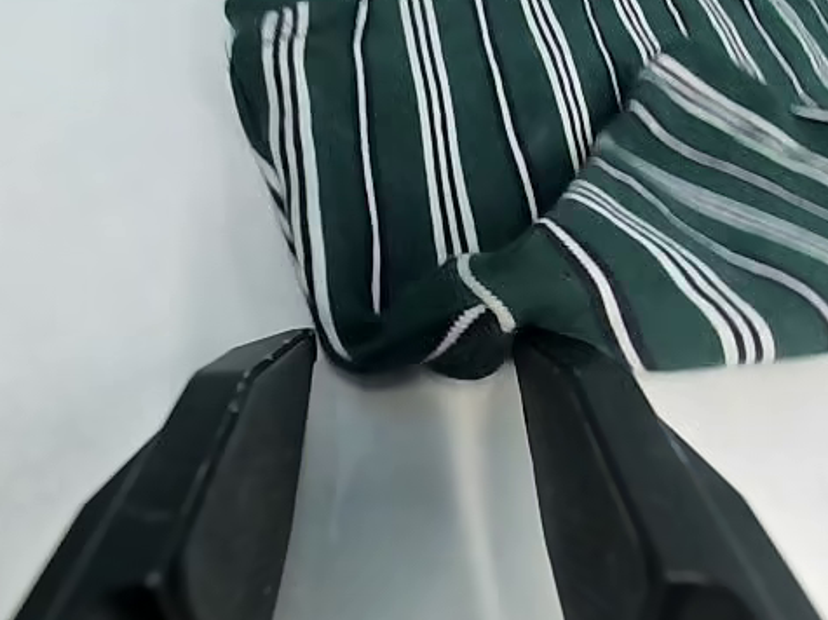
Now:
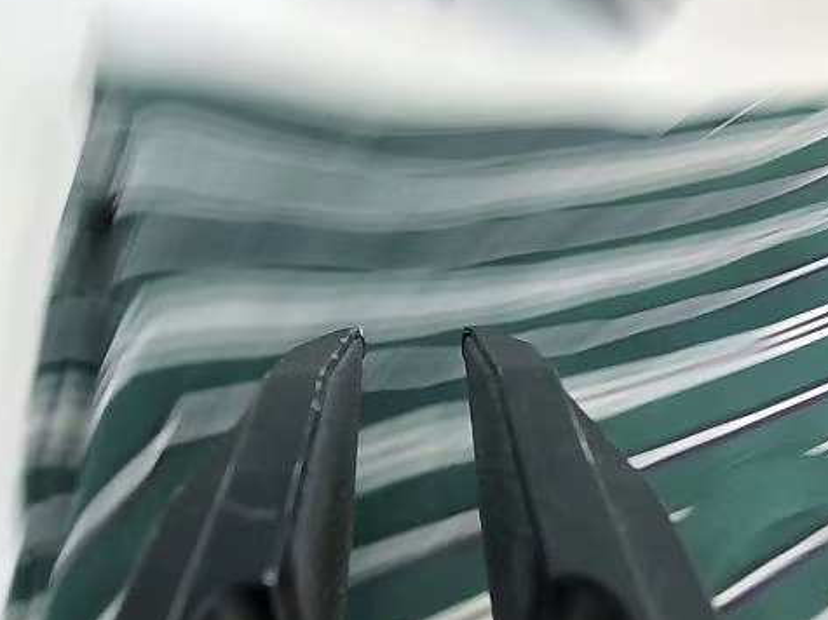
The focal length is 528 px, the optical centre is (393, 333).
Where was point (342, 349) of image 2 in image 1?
on the gripper
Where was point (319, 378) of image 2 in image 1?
on the gripper
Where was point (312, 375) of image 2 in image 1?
on the gripper
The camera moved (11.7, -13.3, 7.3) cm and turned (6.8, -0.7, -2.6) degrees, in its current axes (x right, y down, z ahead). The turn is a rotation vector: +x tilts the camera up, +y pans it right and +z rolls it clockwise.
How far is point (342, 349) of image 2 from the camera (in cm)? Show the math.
In image 1: it moves with the camera, so can't triangulate
Estimated depth ~ 8.2 cm
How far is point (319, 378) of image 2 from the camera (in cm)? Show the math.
In image 1: it moves with the camera, so can't triangulate
Estimated depth ~ 7.2 cm
